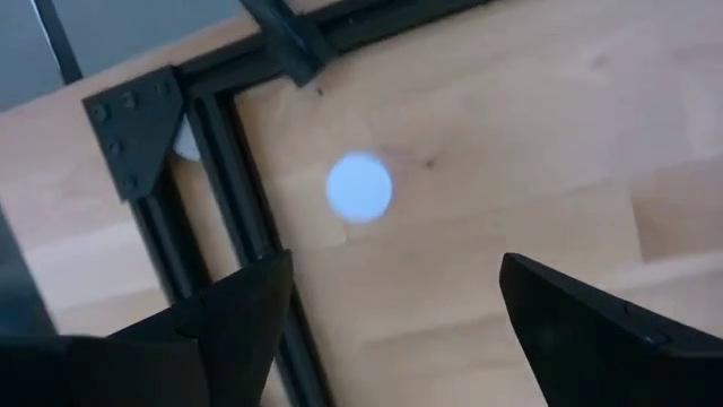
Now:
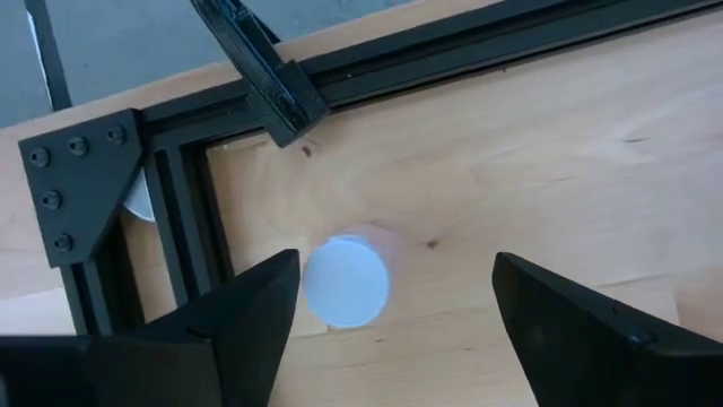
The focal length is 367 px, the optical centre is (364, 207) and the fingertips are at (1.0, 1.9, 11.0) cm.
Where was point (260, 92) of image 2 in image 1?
[277, 41]
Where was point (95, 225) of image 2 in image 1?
[152, 166]
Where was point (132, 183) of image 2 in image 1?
[178, 129]
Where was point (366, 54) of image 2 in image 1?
[364, 2]
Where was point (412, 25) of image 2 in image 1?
out of view
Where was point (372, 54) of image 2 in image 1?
[369, 2]
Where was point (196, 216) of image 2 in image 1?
[233, 152]
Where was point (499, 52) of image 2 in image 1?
out of view
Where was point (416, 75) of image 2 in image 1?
[408, 17]
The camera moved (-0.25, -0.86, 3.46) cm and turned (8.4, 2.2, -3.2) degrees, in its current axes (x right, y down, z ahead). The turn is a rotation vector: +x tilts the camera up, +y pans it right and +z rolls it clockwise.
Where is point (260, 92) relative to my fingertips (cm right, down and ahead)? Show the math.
Match in image 1: (277, 41)
Lens distortion: small
Without the rotation = (277, 41) rotated by (-8.4, -2.2, 3.2) degrees = (275, 96)
Parallax in x = 275 - 260 = 15 px
Pixels from centre = 275 - 364 = -89 px
Depth = (focal length × move right - pixels from centre × move ahead) / parallax = (367 × (-0.25) - (-89) × 3.46) / 15 = (-91.75 - (-307.94)) / 15 = 216.19 / 15 = 14.4 cm
Right of the camera = (x - centre x) × depth / focal length = (260 - 364) × 14.4 / 367 = -4.1 cm
Down from the camera = (y - centre y) × depth / focal length = (92 - 207) × 14.4 / 367 = -4.5 cm
From the fingertips = (right, down, depth) - fingertips = (-4.1, -4.5, 14.4) - (1.0, 1.9, 11.0) = (-5.1, -6.4, 3.4) cm
Is that point where the fingertips would close? no
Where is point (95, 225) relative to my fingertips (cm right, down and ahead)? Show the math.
Match in image 1: (152, 166)
Lens distortion: small
Without the rotation = (152, 166) rotated by (-8.4, -2.2, 3.2) degrees = (136, 207)
Parallax in x = 136 - 95 = 41 px
Pixels from centre = 136 - 364 = -228 px
Depth = (focal length × move right - pixels from centre × move ahead) / parallax = (367 × (-0.25) - (-228) × 3.46) / 41 = (-91.75 - (-788.88)) / 41 = 697.13 / 41 = 17.0 cm
Right of the camera ≈ -12.7 cm
Down from the camera ≈ 0.8 cm
From the fingertips = (right, down, depth) - fingertips = (-12.7, 0.8, 17.0) - (1.0, 1.9, 11.0) = (-13.7, -1.1, 6.0) cm
Is that point where the fingertips would close? no
